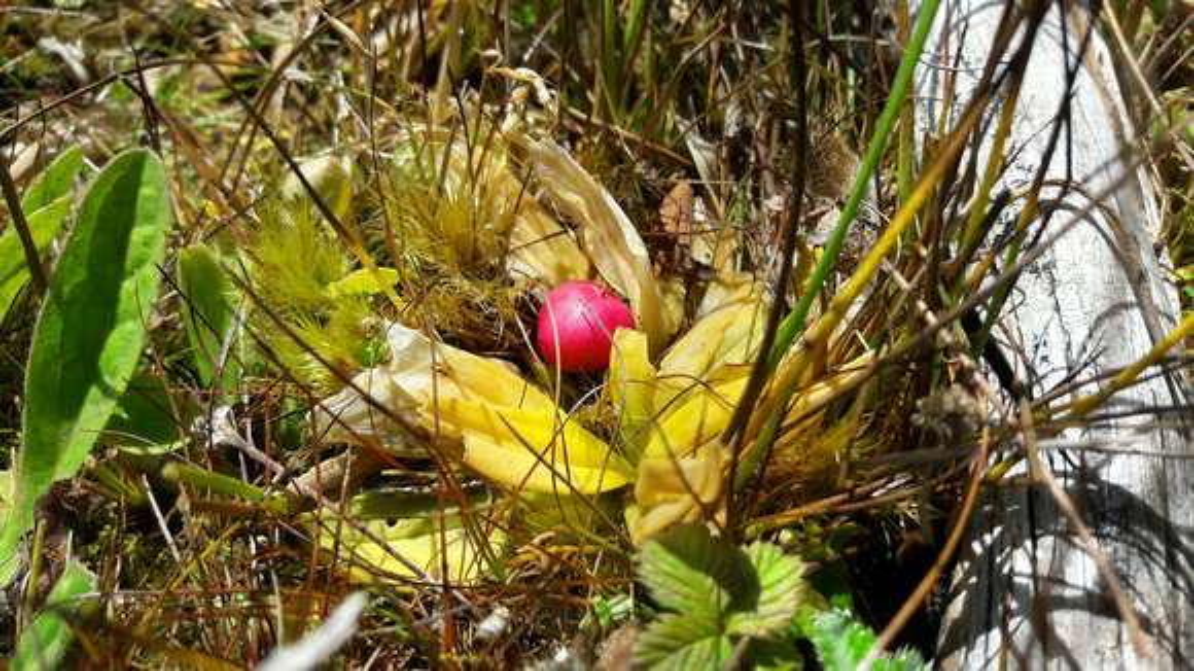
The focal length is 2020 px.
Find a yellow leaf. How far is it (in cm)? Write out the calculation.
Pixel: (420, 392)
Endpoints: (313, 412), (519, 375)
Size in pixels = sqrt((519 - 313)^2 + (412 - 375)^2) = 209 px
True size ≈ 3.5 cm
Depth = focal length * true size / size in pixels = 2020 * 3.5 / 209 = 33.8 cm
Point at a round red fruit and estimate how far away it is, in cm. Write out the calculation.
Pixel: (581, 326)
Endpoints: (550, 363), (608, 291)
Size in pixels = sqrt((608 - 550)^2 + (363 - 291)^2) = 92 px
True size ≈ 1.6 cm
Depth = focal length * true size / size in pixels = 2020 * 1.6 / 92 = 35.1 cm
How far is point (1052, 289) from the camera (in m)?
0.328
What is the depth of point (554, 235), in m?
0.360
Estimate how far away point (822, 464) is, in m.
0.311
